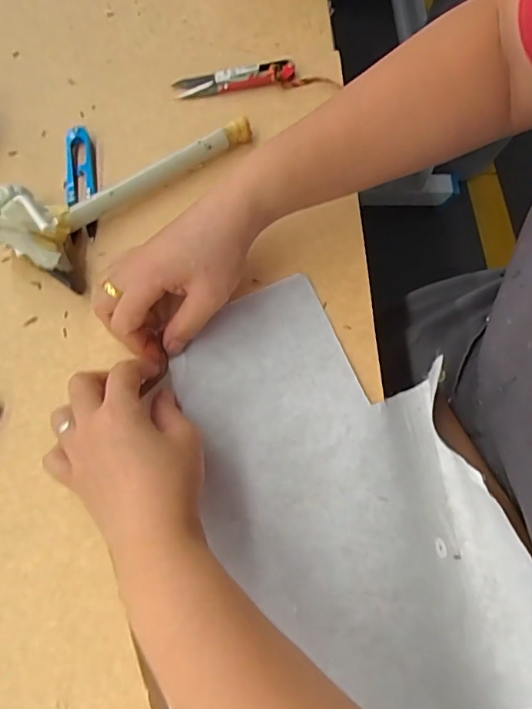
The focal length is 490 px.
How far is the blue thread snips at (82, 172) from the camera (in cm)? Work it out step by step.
Edge pixels: (88, 130), (88, 237)
Physical size across the line of sight ≈ 8.4 cm
Size in pixels = 237 - 130 = 107 px
Depth = focal length × physical size / size in pixels = 490 × 8.4 / 107 = 38.5 cm
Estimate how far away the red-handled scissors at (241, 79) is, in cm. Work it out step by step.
Edge pixels: (174, 91), (296, 69)
Physical size across the line of sight ≈ 10.7 cm
Size in pixels = √((296 - 174)² + (91 - 69)²) = 124 px
Depth = focal length × physical size / size in pixels = 490 × 10.7 / 124 = 42.3 cm
